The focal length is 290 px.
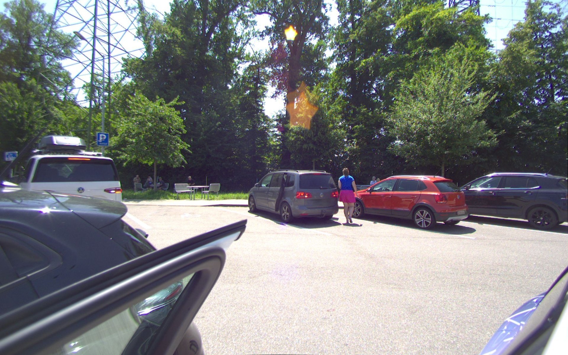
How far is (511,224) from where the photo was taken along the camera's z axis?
8841mm

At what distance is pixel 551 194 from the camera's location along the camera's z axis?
829cm

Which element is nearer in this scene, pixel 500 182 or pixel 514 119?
pixel 500 182

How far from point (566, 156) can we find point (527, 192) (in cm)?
1596

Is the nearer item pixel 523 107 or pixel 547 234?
pixel 547 234

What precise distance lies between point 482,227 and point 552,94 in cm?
2345

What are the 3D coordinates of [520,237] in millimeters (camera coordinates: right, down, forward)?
(5821, 1467, 7126)

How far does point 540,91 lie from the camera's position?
66.5ft

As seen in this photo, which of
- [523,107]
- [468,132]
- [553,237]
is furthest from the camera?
[523,107]

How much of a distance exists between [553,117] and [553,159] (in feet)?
8.65

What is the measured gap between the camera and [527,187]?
874cm

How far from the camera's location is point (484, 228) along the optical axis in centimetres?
823

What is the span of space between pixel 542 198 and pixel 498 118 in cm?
1421

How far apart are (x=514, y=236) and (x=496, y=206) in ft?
7.77

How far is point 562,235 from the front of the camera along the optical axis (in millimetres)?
7336

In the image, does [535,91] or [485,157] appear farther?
[535,91]

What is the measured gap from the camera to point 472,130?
1529cm

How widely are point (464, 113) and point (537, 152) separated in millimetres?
8414

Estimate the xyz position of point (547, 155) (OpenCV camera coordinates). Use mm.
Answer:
(17666, -1164, 19395)

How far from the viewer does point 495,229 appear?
8.20m

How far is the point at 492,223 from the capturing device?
911 centimetres

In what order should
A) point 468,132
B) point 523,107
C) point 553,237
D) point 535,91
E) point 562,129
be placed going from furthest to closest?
1. point 535,91
2. point 562,129
3. point 523,107
4. point 468,132
5. point 553,237

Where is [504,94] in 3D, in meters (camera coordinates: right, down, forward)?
(15.88, -5.45, 20.78)
